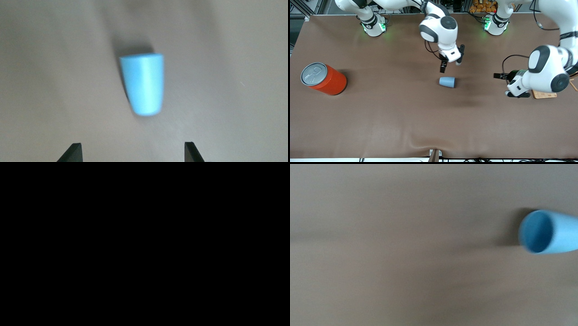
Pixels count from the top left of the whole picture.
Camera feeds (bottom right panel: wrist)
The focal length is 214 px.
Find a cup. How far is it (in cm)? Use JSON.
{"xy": [555, 233], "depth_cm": 34.2}
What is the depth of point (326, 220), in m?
0.344
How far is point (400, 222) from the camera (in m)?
0.367
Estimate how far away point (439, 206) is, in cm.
36.2
